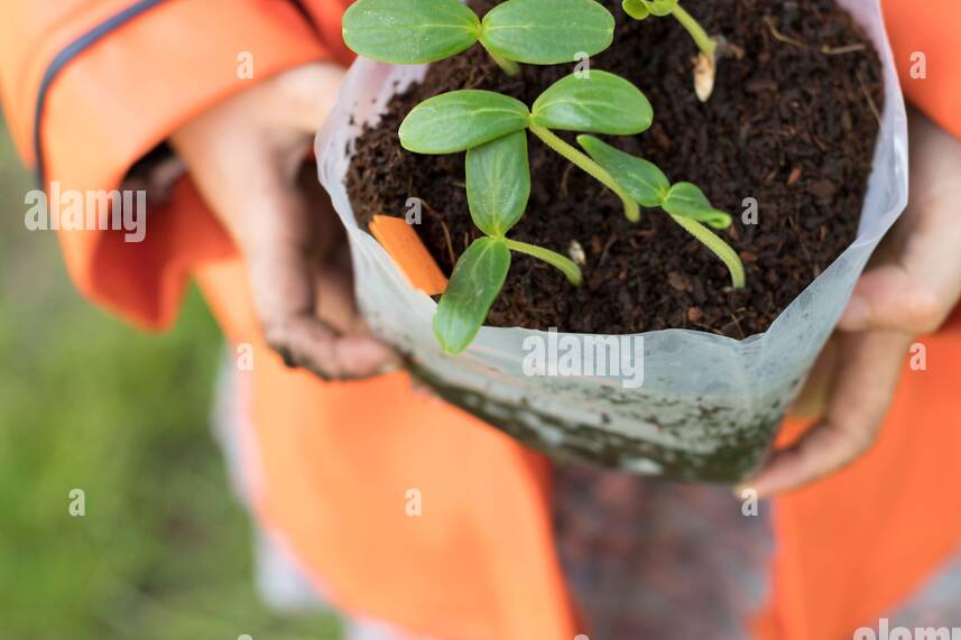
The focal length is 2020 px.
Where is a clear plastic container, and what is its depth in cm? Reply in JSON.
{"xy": [649, 369], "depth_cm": 44.1}
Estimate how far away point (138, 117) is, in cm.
49.9
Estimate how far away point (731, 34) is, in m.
0.458
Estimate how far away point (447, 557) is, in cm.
63.7
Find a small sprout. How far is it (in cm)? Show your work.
Pixel: (458, 27)
Edge pixels: (344, 24), (613, 30)
Apparent size = sqrt((613 - 344)^2 + (30 - 24)^2) = 269 px
True size: about 5.6 cm
Distance from the camera = focal length * true size / apparent size = 2020 * 5.6 / 269 = 42.1 cm
